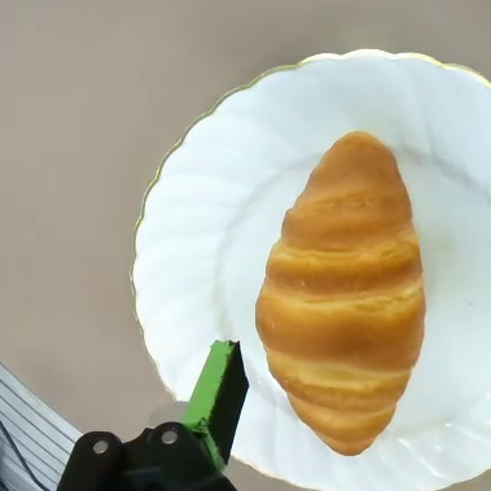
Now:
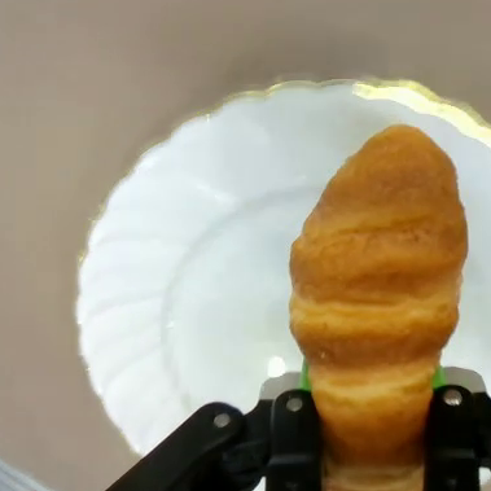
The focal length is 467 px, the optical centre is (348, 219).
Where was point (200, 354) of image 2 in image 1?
[249, 293]
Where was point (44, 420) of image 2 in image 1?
[76, 348]
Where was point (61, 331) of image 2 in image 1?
[112, 258]
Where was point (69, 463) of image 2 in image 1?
[92, 395]
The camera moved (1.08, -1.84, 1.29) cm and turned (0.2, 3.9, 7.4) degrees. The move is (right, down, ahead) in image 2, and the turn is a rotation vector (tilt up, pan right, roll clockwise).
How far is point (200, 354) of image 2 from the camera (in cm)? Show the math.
Same point in image 1: (249, 293)
Lens distortion: too large to triangulate
Depth ≈ 19.4 cm
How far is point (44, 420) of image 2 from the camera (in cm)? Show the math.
Same point in image 1: (76, 348)
Lens distortion: too large to triangulate
Depth ≈ 21.5 cm
